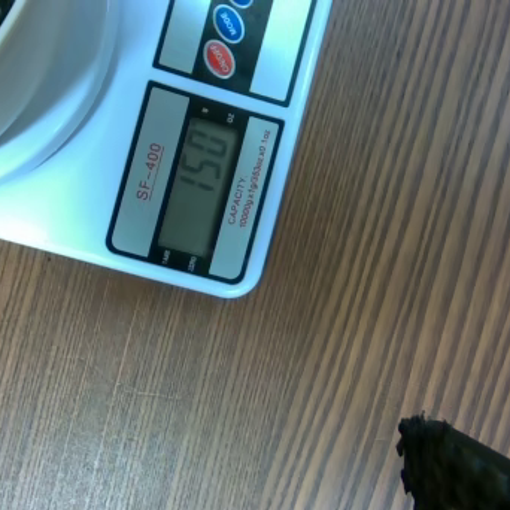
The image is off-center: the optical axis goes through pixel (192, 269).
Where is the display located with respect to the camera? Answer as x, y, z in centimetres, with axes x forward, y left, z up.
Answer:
(18.8, -0.5, 3.9)
